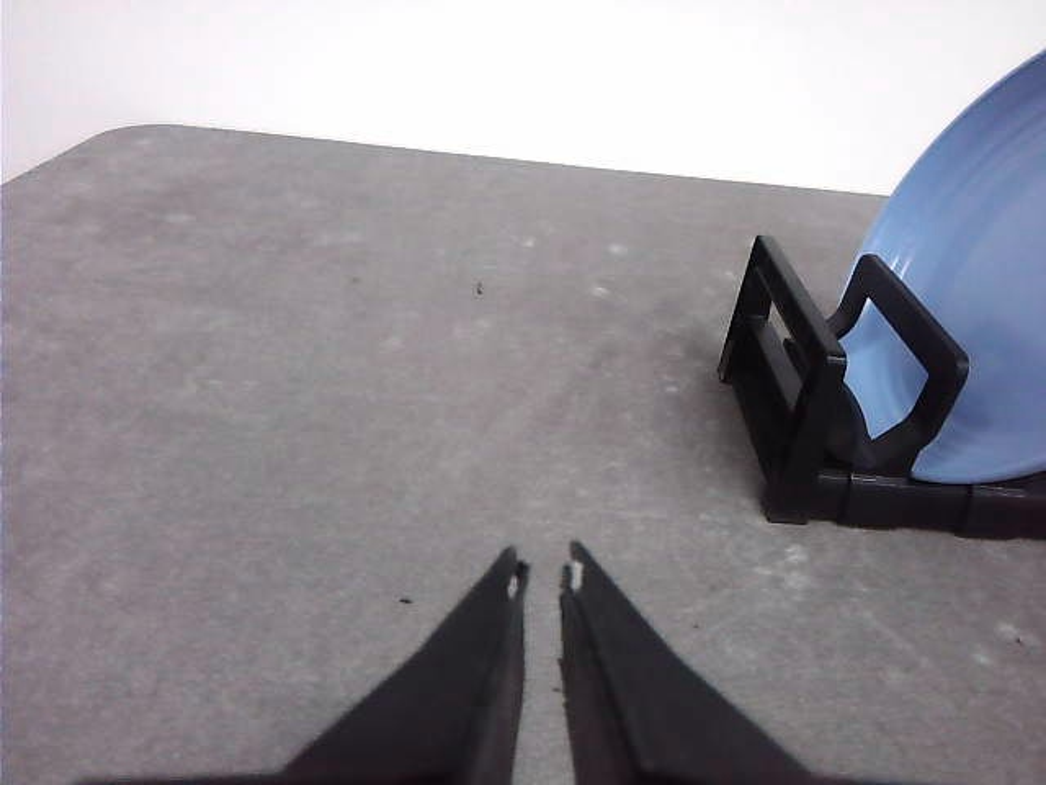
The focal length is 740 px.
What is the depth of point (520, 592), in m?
0.12
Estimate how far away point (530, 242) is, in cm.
53.9
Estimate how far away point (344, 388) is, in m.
0.36
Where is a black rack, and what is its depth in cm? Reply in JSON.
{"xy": [829, 473], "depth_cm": 30.7}
